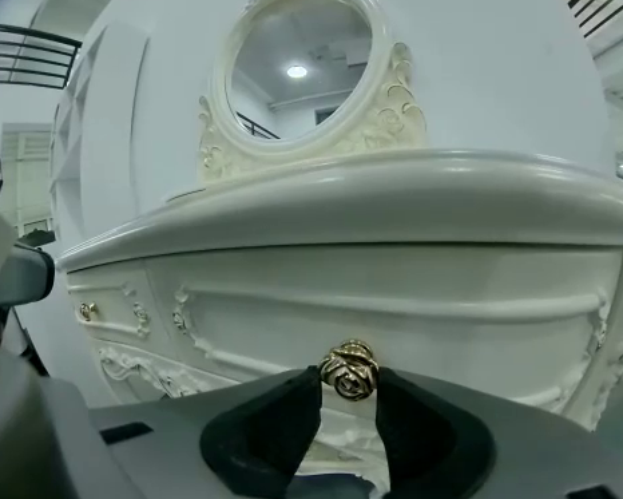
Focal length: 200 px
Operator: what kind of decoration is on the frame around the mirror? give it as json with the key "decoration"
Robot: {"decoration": "carved floral scrollwork"}
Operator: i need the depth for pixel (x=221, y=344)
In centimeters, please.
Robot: 13.5 cm.
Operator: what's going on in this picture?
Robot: a gripper with black fingertips is at a metallic knob on an ornate cream dresser with an oval mirror above it.
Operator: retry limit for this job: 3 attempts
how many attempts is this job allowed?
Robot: the job is allowed 3 attempts.
